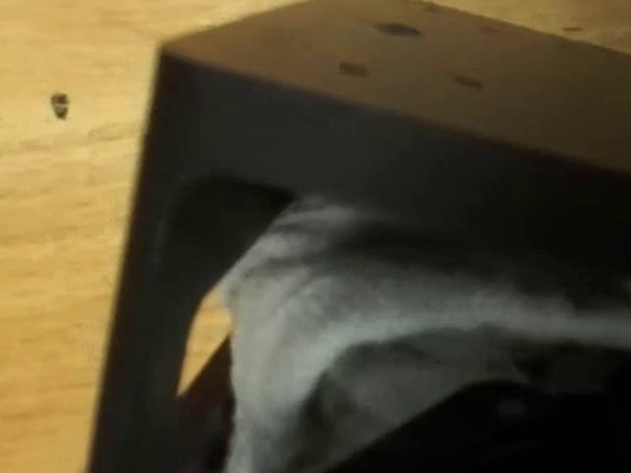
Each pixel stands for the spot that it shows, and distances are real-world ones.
need distance the spot at pixel (3,171) to the spot at pixel (3,269)
Answer:
~2.5 cm.
How far from the camera would you say the spot at pixel (92,307) is?
Answer:
~26.2 cm.
For this image, determine the depth of the spot at pixel (101,78).
Answer:
~24.5 cm.
What is the distance between the spot at pixel (92,307) and the spot at pixel (24,15), measured point to point?
Answer:
~7.1 cm.
depth of the spot at pixel (3,269)
Answer:
~26.4 cm.
For this image, determine the depth of the spot at pixel (9,172).
Answer:
~25.6 cm.
Estimate how far from the lens the spot at pixel (24,15) is.
Answer:
~24.4 cm.
Which is the closer of the two, the spot at pixel (3,171) or the spot at pixel (615,43)?
Answer:
The spot at pixel (615,43).
